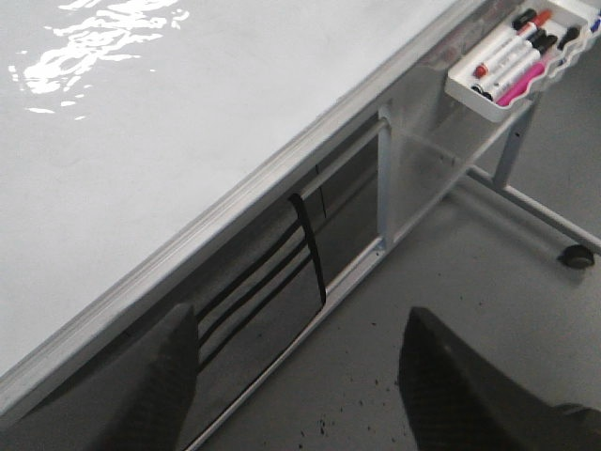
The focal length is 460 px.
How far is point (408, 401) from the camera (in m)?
0.11
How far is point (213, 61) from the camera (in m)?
0.32
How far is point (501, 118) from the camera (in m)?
0.55
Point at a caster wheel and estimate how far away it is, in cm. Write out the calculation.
Location: (576, 255)
Opposite edges: (576, 244), (576, 269)
Span in the image = 269 − 244 = 25 px
Real span ≈ 6.2 cm
Depth = focal length × real span / span in the image = 460 × 6.2 / 25 = 114.1 cm
